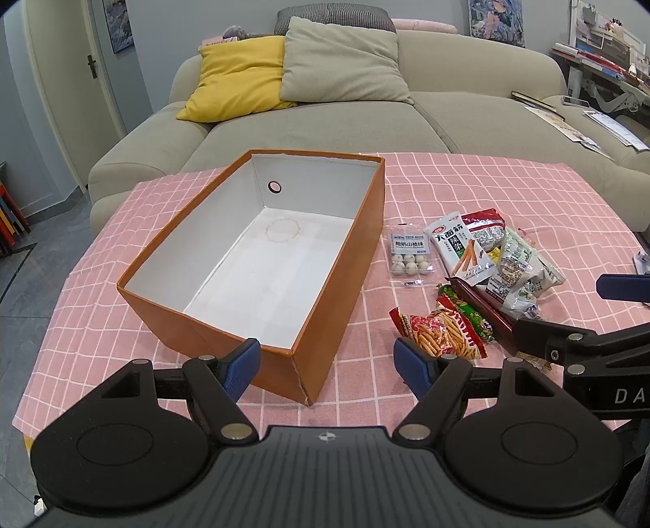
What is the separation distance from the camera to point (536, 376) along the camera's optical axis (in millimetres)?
74

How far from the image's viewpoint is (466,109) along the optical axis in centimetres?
83.7

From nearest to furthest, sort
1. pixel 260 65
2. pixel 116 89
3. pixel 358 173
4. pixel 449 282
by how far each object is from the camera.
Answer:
pixel 449 282 < pixel 358 173 < pixel 260 65 < pixel 116 89

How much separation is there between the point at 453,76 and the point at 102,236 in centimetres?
137.7

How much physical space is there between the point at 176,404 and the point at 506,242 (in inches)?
16.49

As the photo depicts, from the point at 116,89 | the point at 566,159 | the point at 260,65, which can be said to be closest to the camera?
the point at 566,159

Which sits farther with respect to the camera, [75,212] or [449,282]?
[75,212]

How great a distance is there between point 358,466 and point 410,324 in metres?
0.266

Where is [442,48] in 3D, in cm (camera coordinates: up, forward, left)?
(97.0, 97.6, -50.0)

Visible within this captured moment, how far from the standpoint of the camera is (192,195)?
572mm

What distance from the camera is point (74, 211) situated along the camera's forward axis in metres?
1.518

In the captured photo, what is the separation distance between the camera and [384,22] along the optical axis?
920 mm

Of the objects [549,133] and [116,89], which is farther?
[116,89]

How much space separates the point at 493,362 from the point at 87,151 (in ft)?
8.881

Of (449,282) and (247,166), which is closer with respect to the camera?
(449,282)

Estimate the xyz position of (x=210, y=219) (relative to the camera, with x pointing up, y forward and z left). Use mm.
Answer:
(71, 385, 157)

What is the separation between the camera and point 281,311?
0.362 m

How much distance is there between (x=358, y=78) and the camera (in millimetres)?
841

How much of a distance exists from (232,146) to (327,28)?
2.063ft

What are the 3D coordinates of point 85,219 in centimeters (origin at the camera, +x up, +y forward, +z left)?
(32.9, 141.1, 148.5)

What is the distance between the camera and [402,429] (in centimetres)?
6.1

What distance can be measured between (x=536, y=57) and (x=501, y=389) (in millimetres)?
1741

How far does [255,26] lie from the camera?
1013 millimetres
